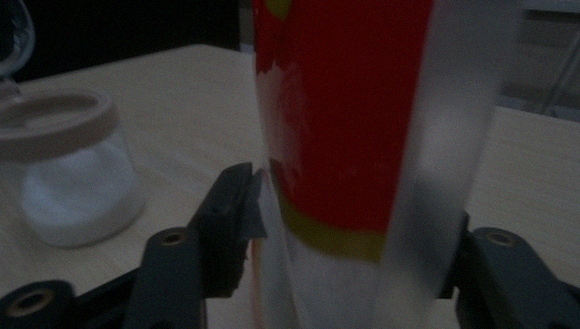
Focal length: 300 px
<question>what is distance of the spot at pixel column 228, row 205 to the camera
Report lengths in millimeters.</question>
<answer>75 mm.</answer>
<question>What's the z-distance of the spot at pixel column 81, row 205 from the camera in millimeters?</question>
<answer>201 mm.</answer>
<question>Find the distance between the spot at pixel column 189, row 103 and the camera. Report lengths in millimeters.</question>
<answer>436 mm.</answer>
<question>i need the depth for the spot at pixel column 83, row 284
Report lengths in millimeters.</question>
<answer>191 mm.</answer>
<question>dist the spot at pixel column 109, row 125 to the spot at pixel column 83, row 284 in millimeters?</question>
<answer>105 mm.</answer>
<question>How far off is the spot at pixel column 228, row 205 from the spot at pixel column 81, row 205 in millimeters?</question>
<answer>180 mm.</answer>
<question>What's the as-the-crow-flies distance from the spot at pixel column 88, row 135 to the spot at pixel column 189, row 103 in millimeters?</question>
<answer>264 mm.</answer>
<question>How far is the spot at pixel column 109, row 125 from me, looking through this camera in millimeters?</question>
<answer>197 mm.</answer>
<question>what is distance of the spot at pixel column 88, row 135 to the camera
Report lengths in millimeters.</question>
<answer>183 mm.</answer>
